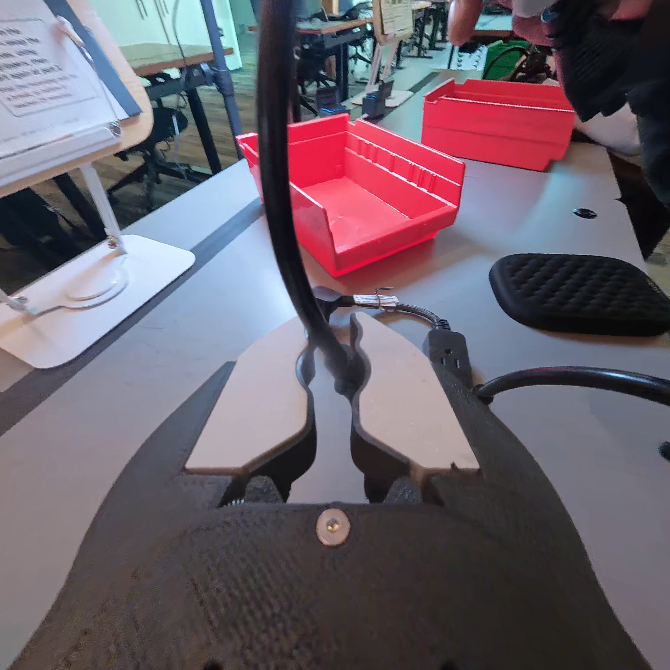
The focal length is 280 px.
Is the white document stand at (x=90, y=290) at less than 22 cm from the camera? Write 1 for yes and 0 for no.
0

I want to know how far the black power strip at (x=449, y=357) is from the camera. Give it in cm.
About 27 cm.

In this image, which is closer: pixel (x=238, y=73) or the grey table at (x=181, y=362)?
The grey table at (x=181, y=362) is closer to the camera.

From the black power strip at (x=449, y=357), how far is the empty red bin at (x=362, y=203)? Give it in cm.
Just about 36 cm.

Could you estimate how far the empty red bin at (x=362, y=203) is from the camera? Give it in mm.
Looks like 510 mm.

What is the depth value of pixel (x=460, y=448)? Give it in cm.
I'd estimate 7 cm.

